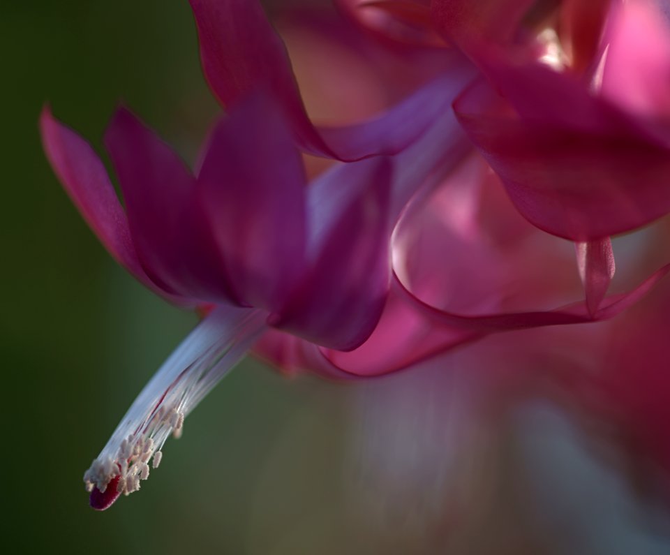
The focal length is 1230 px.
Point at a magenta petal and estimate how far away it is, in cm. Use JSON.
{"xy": [255, 203], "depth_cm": 10.2}
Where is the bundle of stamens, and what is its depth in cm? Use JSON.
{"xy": [170, 401], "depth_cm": 13.2}
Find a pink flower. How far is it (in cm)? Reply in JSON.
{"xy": [246, 241], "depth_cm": 10.5}
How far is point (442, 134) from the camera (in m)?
0.12
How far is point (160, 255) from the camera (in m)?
0.11
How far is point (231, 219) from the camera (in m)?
0.10
